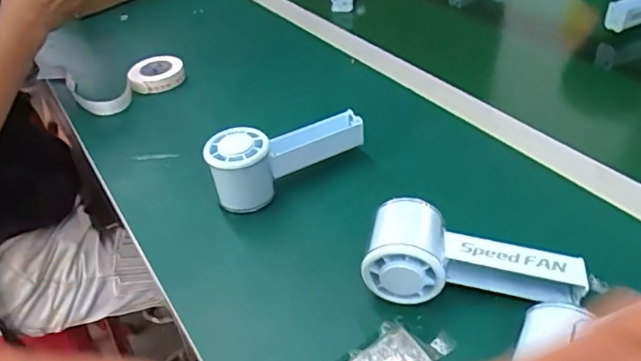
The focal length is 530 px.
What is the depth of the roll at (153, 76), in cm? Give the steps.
Opposite edges: (128, 82), (184, 67)
Real size ≈ 7.5 cm
Size in pixels = √((184 - 128)² + (82 - 67)²) = 58 px
Depth = focal length · real size / size in pixels = 530 · 7.5 / 58 = 68.5 cm
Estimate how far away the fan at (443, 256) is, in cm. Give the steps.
Opposite edges: (369, 239), (580, 301)
Real size ≈ 16.2 cm
Size in pixels = √((580 - 369)² + (301 - 239)²) = 220 px
Depth = focal length · real size / size in pixels = 530 · 16.2 / 220 = 39.0 cm
